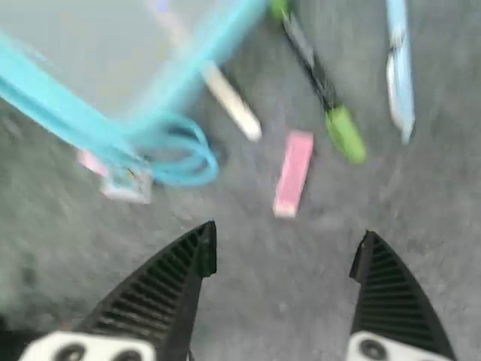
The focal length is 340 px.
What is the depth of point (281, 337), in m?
0.281
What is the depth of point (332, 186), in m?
0.252
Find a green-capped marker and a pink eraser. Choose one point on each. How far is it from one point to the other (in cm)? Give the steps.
Green-capped marker: at (323, 93), depth ≈ 23.5 cm
Pink eraser: at (293, 173), depth ≈ 23.8 cm
Gap in the image plane ≈ 5.9 cm
Depth gap = 23.8 − 23.5 = 0.3 cm
Straight-line distance = √(gap in the image plane² + depth gap²) = √(5.9² + 0.3²) = 5.9 cm
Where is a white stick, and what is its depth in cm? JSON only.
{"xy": [229, 101], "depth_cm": 22.6}
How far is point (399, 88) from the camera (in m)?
0.233
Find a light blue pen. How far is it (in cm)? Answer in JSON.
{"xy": [398, 68], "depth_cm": 23.1}
